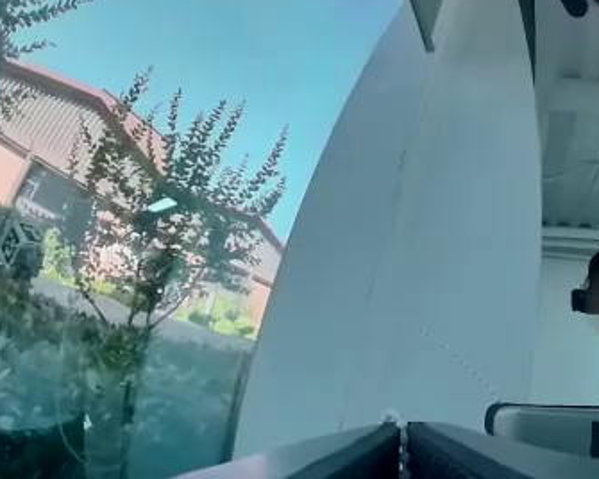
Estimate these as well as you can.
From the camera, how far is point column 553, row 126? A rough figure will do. 1.21 meters
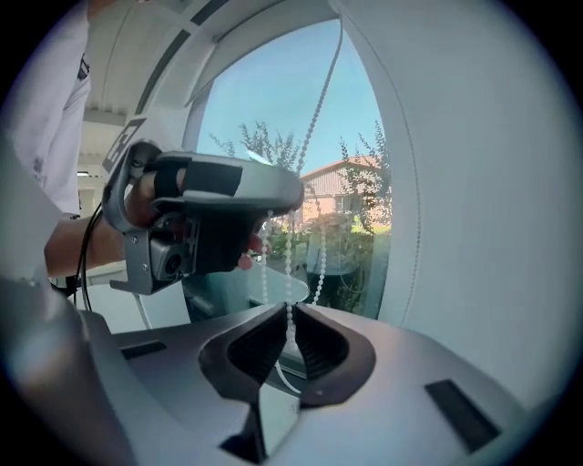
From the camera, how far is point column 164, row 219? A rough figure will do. 0.09 meters
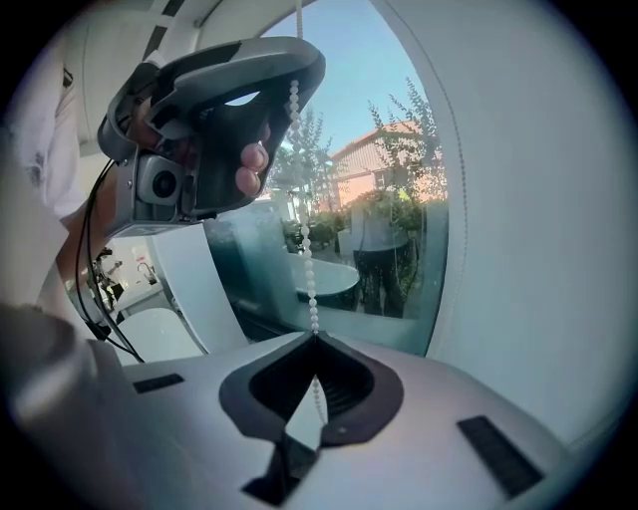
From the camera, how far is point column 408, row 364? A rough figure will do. 0.06 meters
